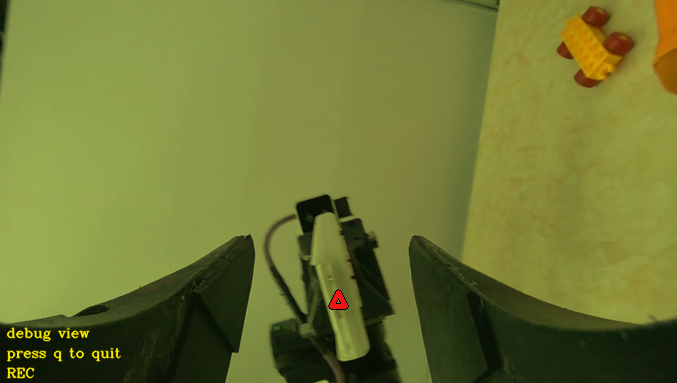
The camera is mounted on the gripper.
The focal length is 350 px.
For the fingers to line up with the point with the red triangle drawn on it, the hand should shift 0.4 cm to the right.
